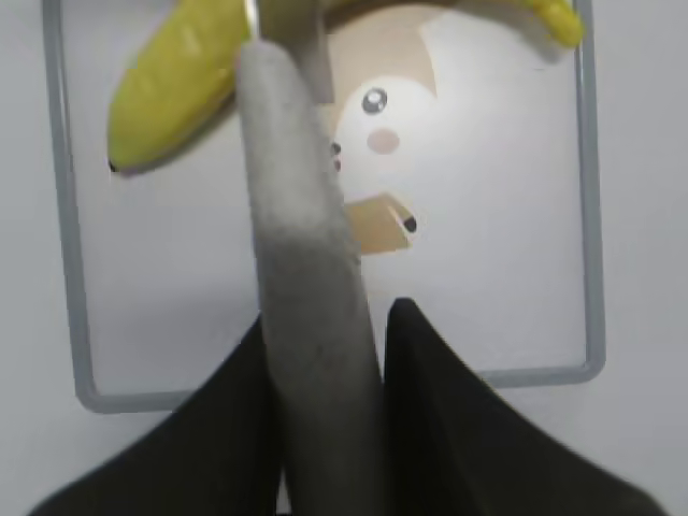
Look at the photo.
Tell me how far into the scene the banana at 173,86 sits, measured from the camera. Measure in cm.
18.8 cm
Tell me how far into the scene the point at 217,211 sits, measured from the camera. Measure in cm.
22.1 cm
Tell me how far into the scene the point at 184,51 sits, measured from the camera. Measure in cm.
18.6 cm
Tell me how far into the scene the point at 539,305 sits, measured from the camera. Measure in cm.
22.4 cm
